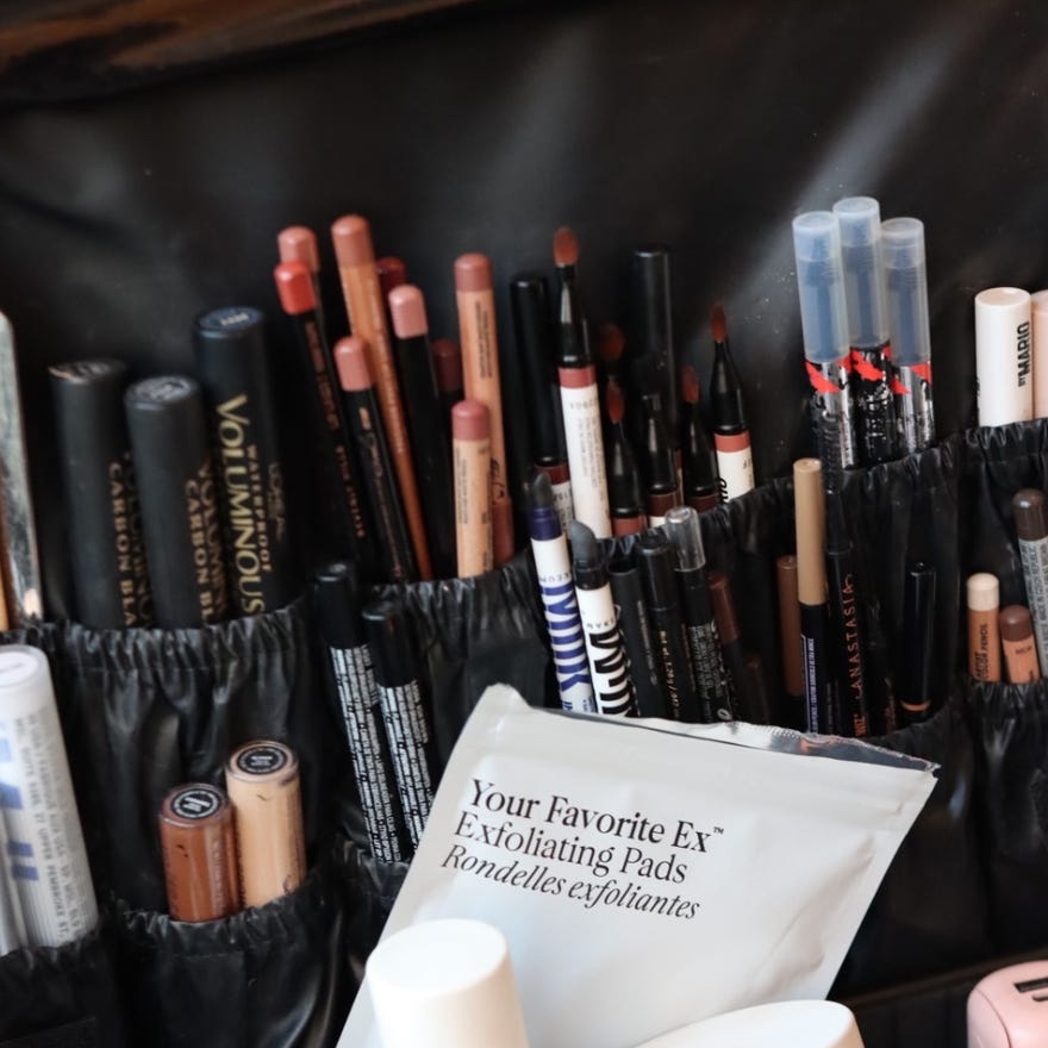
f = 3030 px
Do you know how wide the white foil packet at [631, 881] is? (Unit: inches) 4.0 in
What is the maximum extent of the white foil packet at [631, 881]? (Unit: inches) 6.6 in
